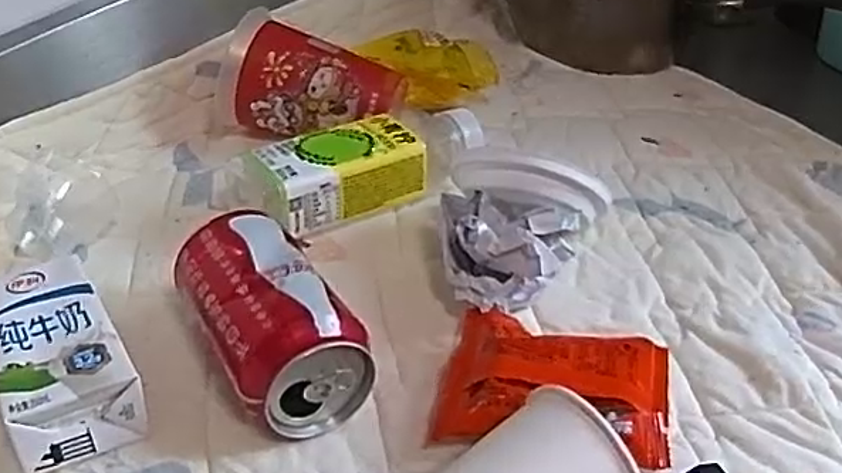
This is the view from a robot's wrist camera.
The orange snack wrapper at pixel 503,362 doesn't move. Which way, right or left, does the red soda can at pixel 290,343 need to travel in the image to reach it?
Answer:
Right
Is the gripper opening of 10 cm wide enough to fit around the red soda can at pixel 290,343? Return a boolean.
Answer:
True
